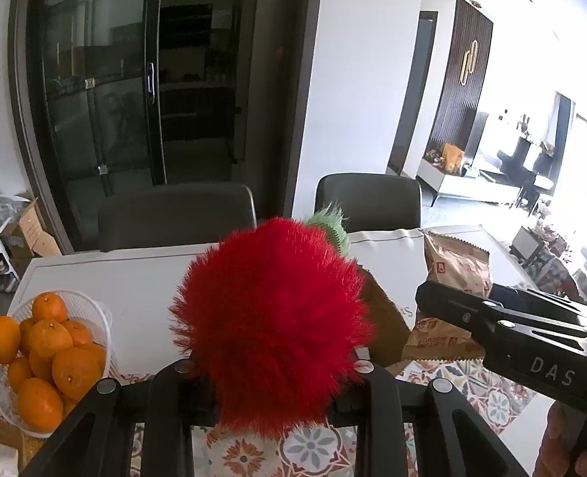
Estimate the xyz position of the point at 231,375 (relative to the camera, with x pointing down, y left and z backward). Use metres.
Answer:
(0.035, 0.015, -0.060)

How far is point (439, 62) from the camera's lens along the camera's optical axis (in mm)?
1994

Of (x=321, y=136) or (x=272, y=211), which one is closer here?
(x=321, y=136)

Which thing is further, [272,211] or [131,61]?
[272,211]

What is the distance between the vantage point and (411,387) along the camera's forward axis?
7.3 cm

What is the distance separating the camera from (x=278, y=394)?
0.198 ft

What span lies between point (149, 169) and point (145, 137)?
0.625 ft

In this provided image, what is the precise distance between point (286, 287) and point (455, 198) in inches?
127.63

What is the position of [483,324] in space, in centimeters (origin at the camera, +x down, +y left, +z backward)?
(3.7, -8.6, -9.3)

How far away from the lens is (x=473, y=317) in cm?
10.2

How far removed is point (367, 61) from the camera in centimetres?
112.6

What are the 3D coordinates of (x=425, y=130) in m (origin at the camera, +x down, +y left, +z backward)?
(-1.163, -1.440, -2.472)

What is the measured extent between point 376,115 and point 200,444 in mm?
1568

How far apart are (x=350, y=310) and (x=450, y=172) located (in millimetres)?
2854

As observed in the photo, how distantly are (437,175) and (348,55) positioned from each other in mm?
1742

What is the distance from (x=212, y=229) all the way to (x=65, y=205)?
1368 millimetres

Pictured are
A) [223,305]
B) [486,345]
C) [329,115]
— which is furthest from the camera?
[329,115]

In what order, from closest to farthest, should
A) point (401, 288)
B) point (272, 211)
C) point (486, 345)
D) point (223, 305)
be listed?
point (223, 305) → point (486, 345) → point (401, 288) → point (272, 211)

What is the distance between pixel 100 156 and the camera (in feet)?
3.69

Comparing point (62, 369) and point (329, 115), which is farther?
point (329, 115)

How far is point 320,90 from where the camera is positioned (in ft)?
3.88

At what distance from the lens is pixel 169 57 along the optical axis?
1.12 metres

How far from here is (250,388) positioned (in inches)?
2.35
